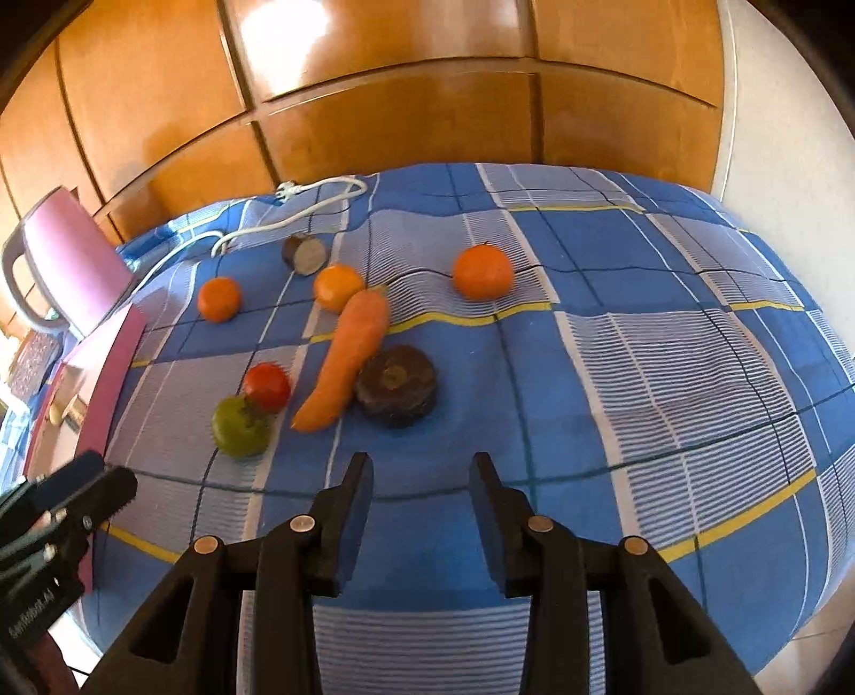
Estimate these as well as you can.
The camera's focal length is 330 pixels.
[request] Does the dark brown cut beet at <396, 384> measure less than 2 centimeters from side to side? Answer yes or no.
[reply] No
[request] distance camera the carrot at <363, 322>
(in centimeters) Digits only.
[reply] 18.5
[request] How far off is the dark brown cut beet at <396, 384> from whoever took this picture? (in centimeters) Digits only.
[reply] 15.5
